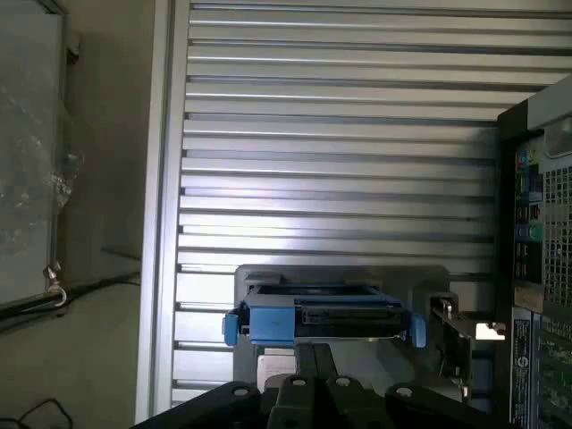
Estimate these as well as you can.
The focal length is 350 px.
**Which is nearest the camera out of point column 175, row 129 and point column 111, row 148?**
point column 175, row 129

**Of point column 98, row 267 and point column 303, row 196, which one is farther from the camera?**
point column 98, row 267

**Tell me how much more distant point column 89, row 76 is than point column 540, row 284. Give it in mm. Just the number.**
962

